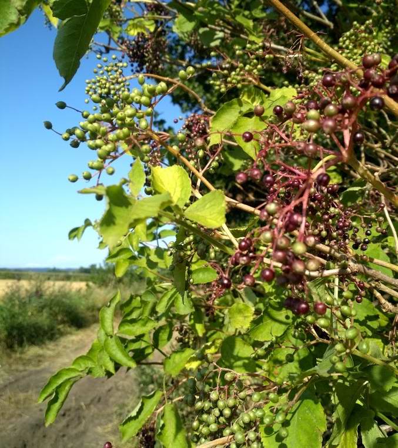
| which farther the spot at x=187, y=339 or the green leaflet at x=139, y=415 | The spot at x=187, y=339 |
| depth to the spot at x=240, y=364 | 539 millimetres |
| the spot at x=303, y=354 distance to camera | 510 millimetres |
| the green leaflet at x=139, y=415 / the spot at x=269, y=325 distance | 177 millimetres |
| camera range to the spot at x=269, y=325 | 515 millimetres |
